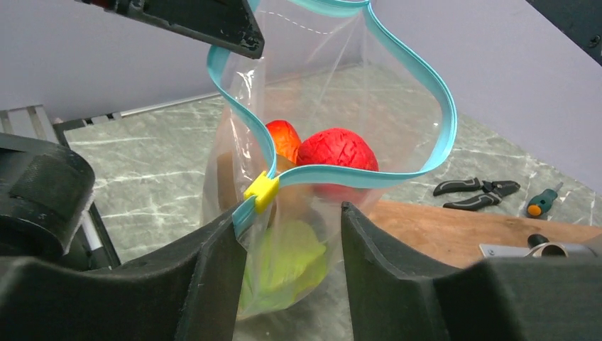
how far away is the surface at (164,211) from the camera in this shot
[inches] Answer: 14.1 inches.
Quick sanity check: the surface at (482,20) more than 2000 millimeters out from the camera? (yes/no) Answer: No.
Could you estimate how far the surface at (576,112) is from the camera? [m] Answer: 0.545 meters.
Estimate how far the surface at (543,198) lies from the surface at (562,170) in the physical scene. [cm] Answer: 17.5 centimeters.
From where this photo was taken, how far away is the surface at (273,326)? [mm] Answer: 288 millimeters.
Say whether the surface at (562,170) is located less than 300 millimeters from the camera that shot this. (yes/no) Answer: No.
